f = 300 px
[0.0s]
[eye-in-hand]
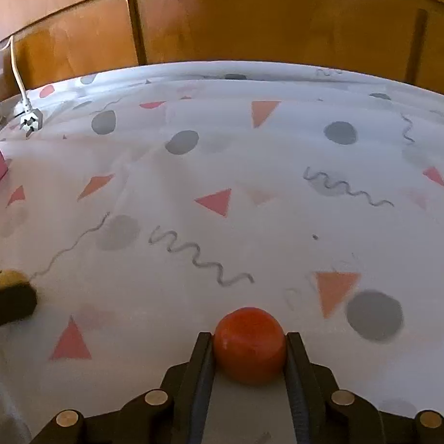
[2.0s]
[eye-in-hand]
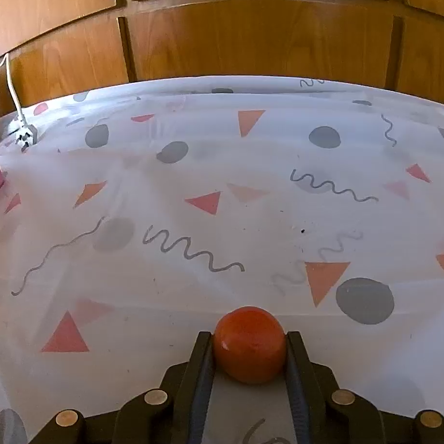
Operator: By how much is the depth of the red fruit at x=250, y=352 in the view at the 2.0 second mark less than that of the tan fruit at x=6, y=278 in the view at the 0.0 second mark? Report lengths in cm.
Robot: 2.0 cm
